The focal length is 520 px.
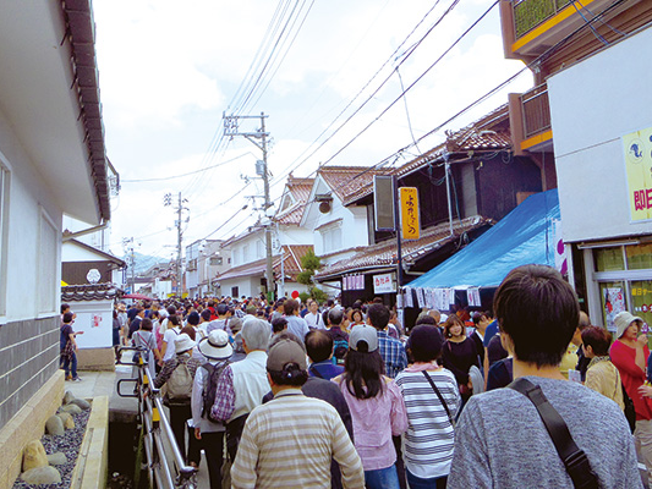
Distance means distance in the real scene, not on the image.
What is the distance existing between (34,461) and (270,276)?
70.4 ft

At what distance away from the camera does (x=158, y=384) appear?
662 centimetres

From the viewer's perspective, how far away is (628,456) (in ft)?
5.43

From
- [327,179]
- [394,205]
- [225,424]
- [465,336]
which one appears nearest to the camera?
[225,424]

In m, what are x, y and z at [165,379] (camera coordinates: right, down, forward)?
(-2.02, 1.70, 6.57)

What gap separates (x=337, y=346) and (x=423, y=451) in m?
3.93

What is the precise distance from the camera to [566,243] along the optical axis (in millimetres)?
10063

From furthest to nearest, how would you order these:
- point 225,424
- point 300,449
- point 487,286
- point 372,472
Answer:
point 487,286, point 225,424, point 372,472, point 300,449

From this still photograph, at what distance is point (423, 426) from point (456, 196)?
1538 cm

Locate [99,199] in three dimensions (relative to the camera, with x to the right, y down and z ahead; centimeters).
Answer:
(-394, -78, 907)

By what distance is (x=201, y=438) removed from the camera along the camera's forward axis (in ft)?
17.3

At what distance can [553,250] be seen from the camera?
1128 centimetres

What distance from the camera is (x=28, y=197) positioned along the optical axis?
688 centimetres

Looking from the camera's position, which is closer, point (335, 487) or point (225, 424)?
point (335, 487)

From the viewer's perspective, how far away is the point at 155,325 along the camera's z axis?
1348 centimetres

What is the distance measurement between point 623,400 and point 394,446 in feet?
8.22

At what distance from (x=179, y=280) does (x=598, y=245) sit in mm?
48588

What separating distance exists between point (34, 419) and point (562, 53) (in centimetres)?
1468

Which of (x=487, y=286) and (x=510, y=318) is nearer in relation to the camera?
(x=510, y=318)

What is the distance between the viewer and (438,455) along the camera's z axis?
13.1 ft

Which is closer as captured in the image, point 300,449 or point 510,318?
point 510,318

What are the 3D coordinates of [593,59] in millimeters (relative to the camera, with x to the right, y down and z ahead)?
(4971, -3438, 9705)

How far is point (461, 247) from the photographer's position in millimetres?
17798
